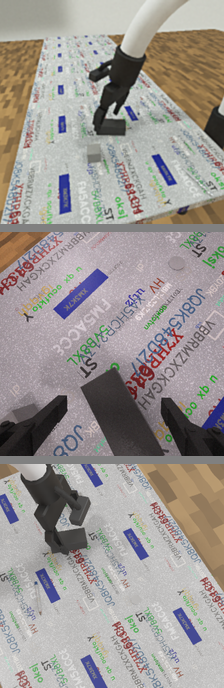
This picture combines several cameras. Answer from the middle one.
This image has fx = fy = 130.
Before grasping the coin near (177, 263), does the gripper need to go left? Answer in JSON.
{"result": false}
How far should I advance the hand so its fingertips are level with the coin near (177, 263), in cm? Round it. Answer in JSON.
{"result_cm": 10}
